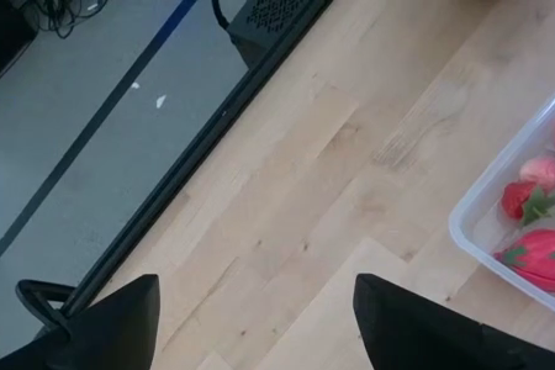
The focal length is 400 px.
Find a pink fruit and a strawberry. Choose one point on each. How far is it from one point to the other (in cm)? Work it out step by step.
Pink fruit: at (539, 172), depth ≈ 32.9 cm
Strawberry: at (526, 201), depth ≈ 32.4 cm
Difference across the image ≈ 2.9 cm
Depth difference = 32.9 - 32.4 = 0.5 cm
Distance = √(difference across the image² + depth difference²) = √(2.9² + 0.5²) = 2.9 cm
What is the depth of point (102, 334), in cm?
7.1
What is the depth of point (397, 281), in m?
0.376
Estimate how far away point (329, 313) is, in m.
0.392
